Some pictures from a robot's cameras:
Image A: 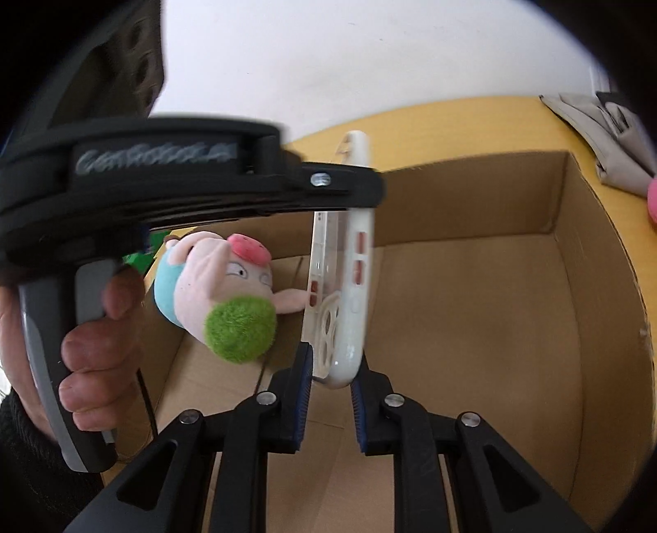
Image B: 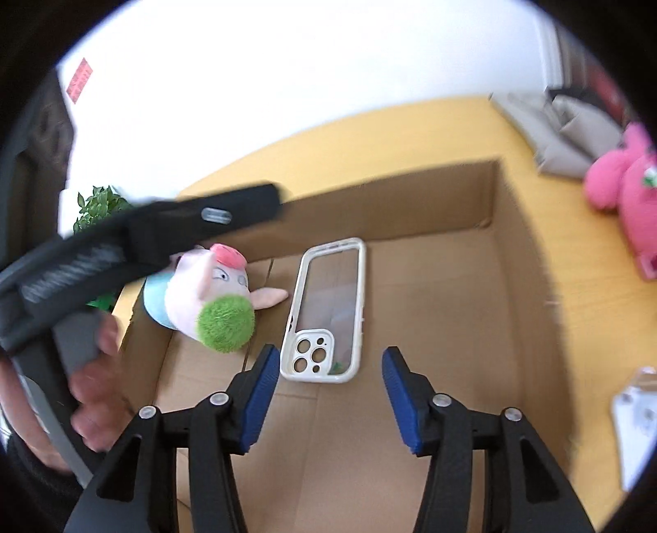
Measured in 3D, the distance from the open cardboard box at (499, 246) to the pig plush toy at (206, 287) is 280 mm.
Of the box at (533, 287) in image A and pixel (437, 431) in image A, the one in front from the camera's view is pixel (437, 431) in image A.
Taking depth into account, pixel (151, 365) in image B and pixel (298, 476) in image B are 257 mm apart.
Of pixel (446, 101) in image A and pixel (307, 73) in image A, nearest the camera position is pixel (446, 101) in image A.
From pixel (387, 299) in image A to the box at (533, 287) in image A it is 114 mm.
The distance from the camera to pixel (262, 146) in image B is 669 mm.
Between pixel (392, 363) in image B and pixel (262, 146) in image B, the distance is 760 mm.
